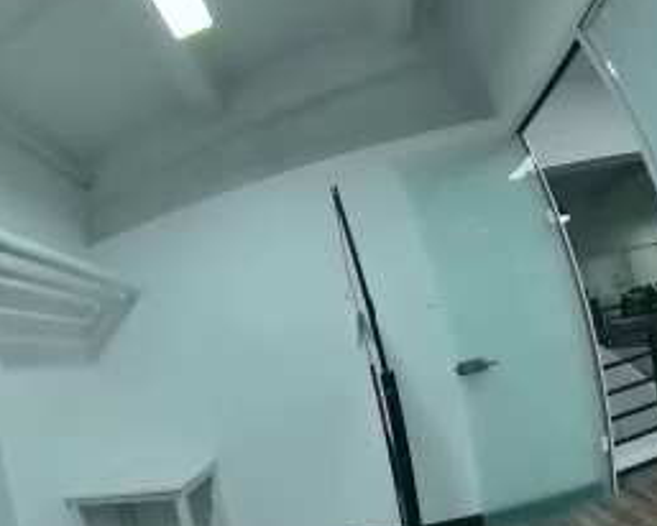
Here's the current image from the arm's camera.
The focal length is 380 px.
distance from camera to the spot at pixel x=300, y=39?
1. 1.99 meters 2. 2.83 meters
2.
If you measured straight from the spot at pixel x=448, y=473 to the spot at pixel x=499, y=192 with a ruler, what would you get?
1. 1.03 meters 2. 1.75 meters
2.
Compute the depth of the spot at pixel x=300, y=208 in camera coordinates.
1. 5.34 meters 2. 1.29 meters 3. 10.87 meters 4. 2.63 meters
4.
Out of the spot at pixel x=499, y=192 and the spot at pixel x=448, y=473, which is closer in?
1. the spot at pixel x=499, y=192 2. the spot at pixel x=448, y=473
2.
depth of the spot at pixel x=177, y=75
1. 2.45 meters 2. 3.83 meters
1.
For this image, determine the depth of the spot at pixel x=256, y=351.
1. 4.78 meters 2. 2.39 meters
2.
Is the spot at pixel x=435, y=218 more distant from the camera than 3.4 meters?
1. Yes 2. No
2.
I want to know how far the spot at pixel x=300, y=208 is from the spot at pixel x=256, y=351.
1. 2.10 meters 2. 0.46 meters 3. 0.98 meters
3.
